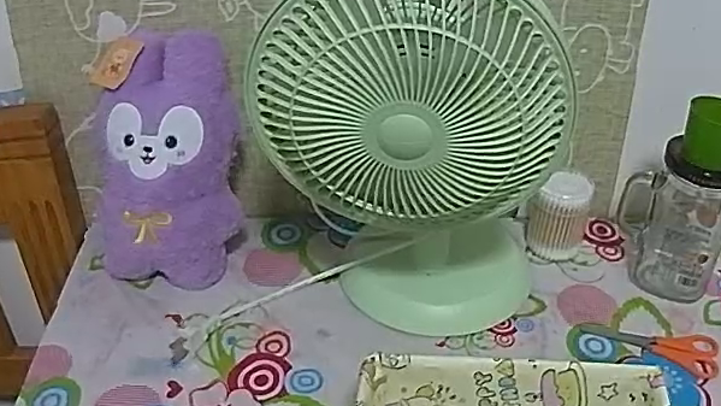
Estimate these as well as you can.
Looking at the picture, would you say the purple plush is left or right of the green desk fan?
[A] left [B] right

[A] left

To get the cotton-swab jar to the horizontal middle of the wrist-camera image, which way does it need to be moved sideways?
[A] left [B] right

[A] left

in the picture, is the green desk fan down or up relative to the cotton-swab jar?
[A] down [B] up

[B] up

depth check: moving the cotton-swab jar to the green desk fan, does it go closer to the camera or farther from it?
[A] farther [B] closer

[B] closer

